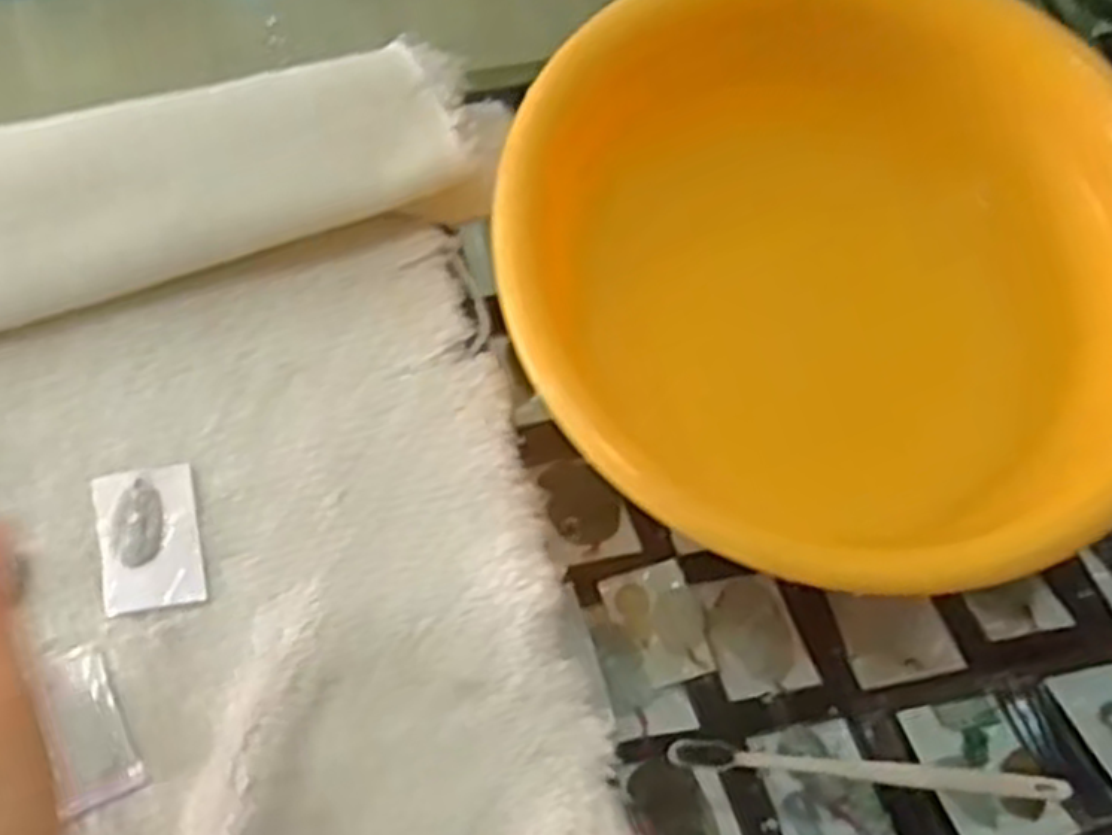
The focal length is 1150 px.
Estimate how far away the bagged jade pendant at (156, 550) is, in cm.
50.4
